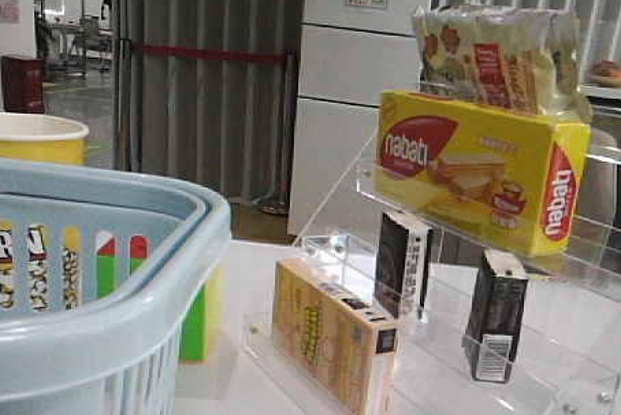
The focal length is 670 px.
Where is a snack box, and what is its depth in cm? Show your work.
Pixel: (493, 171)
Endpoints: (465, 232), (487, 106)
Apparent size = sqrt((487 - 465)^2 + (232 - 106)^2) = 128 px
Real size: about 9.2 cm
Distance from the camera = focal length * real size / apparent size = 670 * 9.2 / 128 = 48.2 cm
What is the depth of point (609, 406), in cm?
40.4
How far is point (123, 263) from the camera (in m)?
0.388
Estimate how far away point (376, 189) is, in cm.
59.8
